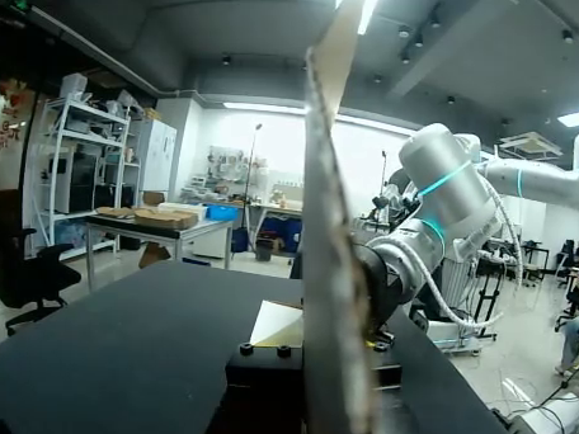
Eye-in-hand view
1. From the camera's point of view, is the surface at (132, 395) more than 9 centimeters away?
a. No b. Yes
b
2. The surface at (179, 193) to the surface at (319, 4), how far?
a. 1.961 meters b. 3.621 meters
b
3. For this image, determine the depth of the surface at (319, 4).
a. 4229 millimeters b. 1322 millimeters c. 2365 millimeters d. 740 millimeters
c
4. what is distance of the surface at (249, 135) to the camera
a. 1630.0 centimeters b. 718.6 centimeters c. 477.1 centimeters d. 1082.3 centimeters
c
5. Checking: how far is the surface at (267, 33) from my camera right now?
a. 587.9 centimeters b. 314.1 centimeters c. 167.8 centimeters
b
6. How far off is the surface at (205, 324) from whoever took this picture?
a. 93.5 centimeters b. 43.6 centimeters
b
